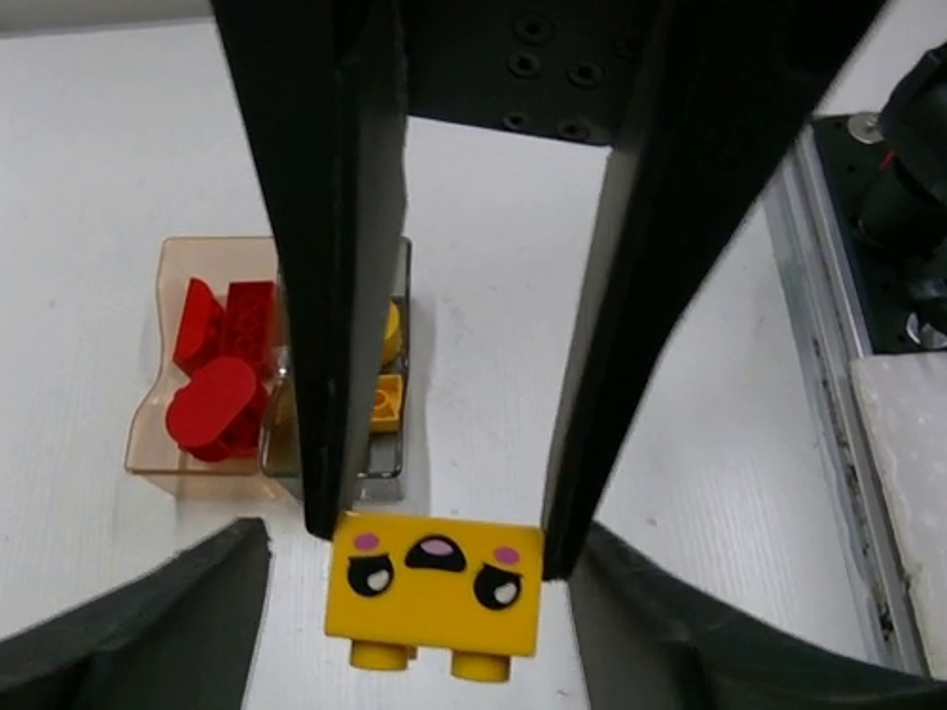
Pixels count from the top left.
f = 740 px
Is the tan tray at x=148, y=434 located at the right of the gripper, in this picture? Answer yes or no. No
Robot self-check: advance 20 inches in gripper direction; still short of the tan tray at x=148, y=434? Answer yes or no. No
